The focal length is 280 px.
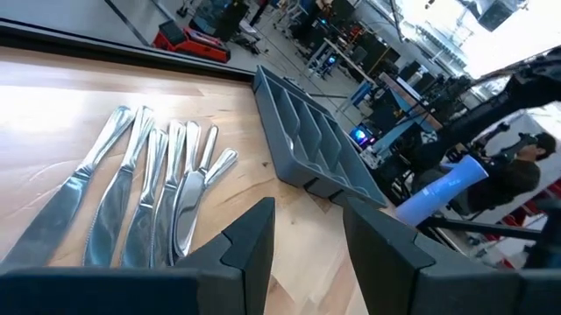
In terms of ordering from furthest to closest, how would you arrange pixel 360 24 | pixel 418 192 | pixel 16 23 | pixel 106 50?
pixel 360 24 > pixel 418 192 > pixel 106 50 > pixel 16 23

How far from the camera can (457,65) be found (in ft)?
12.99

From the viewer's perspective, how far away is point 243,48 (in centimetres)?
357.2

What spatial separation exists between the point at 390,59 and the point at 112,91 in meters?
4.28

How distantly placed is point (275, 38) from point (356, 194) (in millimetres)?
4144

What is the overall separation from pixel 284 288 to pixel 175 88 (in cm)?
28.9

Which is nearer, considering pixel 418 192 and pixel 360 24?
pixel 418 192

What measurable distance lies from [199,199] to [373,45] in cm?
432.6

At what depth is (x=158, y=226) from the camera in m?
0.22

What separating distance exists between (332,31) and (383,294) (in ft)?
14.80

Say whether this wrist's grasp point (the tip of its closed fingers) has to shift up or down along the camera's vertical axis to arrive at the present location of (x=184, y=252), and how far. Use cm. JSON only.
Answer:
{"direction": "down", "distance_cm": 5.3}

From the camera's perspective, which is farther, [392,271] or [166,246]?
[166,246]

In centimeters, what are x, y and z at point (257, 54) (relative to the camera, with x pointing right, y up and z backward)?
(-32.8, 137.9, -370.5)

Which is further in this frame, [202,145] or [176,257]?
[202,145]

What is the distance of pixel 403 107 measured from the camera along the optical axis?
2020 mm

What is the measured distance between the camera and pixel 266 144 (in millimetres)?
444

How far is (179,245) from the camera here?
0.22 meters

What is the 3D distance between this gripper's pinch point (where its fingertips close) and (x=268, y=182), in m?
0.27

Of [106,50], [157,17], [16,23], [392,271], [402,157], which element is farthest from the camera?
[157,17]

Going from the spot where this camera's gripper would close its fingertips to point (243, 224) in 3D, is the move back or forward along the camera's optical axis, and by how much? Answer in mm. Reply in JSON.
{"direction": "back", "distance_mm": 30}

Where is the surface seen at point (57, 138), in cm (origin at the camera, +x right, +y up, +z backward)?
(-17.4, 1.7, -21.8)

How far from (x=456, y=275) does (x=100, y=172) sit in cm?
24.7

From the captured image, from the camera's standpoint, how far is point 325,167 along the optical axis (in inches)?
21.30

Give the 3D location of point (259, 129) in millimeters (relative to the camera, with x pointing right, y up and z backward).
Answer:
(-38, 51, -469)

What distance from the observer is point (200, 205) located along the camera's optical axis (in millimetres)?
268

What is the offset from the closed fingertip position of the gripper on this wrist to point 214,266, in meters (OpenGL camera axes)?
(-0.024, -0.003, 0.052)

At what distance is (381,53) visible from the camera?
4007 mm
